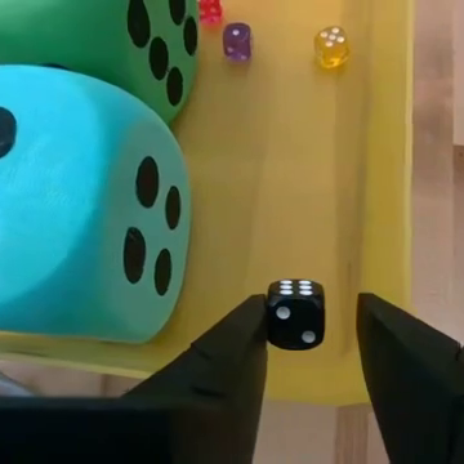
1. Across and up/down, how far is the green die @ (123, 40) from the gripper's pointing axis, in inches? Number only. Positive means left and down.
+2.5, -2.8
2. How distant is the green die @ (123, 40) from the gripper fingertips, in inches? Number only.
4.5
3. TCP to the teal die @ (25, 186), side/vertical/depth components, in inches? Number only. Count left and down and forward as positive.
+3.0, -1.2, +0.4
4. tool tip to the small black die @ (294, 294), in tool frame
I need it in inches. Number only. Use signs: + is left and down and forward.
+0.2, -0.3, -0.3
